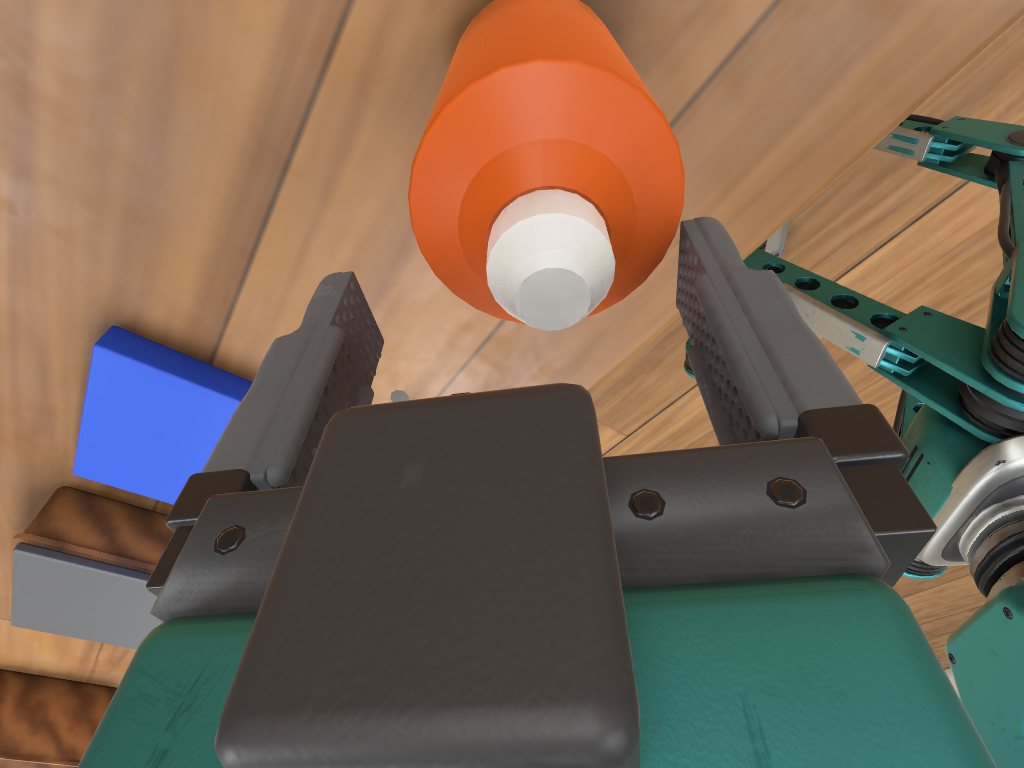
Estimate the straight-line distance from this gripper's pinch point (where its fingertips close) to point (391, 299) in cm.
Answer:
14.8

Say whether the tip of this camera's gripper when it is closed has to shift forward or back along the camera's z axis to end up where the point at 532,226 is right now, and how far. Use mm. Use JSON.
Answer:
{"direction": "back", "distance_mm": 55}

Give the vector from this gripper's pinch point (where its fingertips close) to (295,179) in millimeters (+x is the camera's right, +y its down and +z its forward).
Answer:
(-103, -66, 83)

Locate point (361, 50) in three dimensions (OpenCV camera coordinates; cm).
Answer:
(-6.0, -13.3, 20.2)

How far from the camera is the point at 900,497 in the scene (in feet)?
0.241

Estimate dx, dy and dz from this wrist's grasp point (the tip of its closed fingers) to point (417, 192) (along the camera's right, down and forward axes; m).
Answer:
(-0.025, -0.017, -0.031)

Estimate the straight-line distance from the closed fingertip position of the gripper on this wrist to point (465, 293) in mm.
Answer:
20

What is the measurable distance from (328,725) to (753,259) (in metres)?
0.754

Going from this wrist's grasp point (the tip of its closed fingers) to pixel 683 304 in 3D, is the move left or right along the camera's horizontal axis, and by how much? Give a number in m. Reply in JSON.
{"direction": "right", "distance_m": 0.048}

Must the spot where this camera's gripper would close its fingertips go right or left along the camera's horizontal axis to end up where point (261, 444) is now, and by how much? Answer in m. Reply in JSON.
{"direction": "left", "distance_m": 0.053}

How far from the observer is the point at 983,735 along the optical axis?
0.442 m

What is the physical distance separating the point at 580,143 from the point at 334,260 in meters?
0.192

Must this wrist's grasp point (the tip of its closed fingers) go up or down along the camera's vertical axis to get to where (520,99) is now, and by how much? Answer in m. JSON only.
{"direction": "up", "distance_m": 0.031}

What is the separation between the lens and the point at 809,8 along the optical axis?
0.630ft

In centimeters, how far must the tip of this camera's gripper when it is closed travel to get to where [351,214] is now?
13.6

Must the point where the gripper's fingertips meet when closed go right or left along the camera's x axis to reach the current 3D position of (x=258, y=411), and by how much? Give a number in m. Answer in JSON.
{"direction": "left", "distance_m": 0.057}

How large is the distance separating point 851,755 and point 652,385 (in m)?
1.517

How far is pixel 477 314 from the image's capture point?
0.957 ft

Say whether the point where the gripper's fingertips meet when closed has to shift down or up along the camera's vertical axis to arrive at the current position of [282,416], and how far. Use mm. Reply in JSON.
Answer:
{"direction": "down", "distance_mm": 37}

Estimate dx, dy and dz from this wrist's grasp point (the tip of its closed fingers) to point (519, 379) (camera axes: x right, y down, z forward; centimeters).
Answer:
(0.3, 2.7, 17.2)
